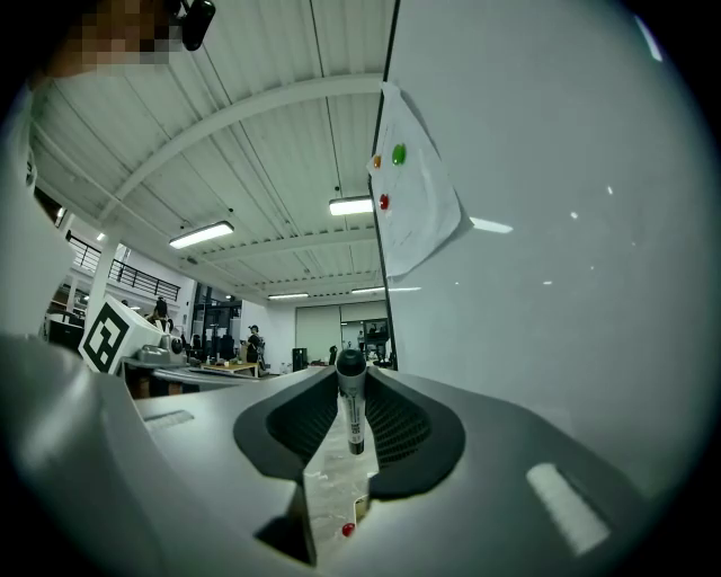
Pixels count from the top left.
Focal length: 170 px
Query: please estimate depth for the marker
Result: 0.10 m
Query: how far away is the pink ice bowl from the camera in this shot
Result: not in view
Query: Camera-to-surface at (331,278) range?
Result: 4.13 m
